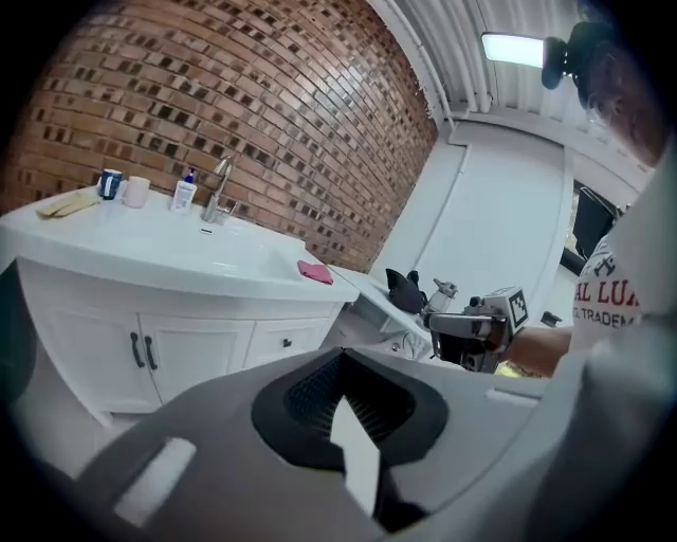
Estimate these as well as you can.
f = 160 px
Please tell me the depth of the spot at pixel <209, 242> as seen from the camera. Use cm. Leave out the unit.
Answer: 41.2
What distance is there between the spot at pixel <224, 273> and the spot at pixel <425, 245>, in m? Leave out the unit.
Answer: 1.475
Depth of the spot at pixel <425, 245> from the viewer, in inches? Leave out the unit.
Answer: 53.1
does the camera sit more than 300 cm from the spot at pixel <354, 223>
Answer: no
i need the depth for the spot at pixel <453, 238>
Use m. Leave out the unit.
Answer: 1.207
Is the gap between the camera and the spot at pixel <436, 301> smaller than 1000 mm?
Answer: yes
